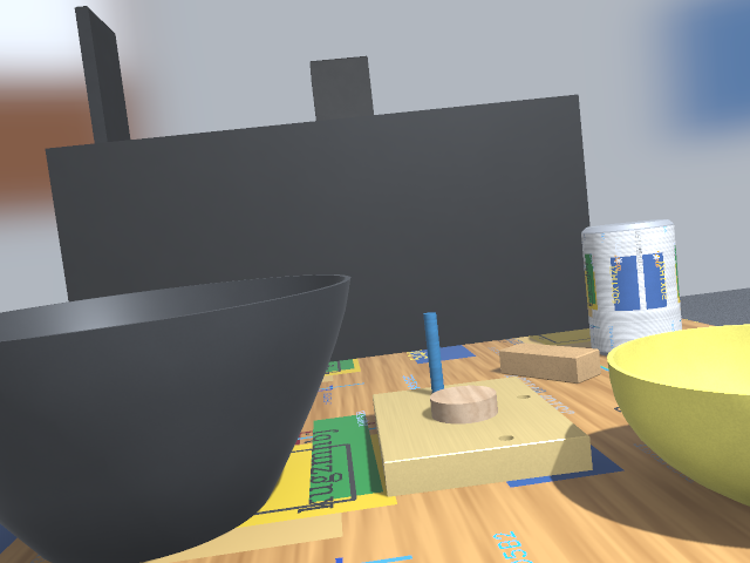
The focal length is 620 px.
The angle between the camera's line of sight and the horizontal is 4°.
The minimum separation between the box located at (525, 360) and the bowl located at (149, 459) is 7.8 inches.
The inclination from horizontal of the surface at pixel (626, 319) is 90°.
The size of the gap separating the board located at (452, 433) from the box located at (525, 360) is 2.1 inches.
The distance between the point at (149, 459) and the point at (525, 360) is 13.0 inches.
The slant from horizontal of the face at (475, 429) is 0°.
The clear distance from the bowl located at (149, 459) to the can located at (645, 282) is 10.4 inches.
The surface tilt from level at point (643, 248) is 90°.
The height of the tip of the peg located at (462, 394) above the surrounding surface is 0.4 inches.
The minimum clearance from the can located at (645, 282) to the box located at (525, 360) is 2.0 inches.
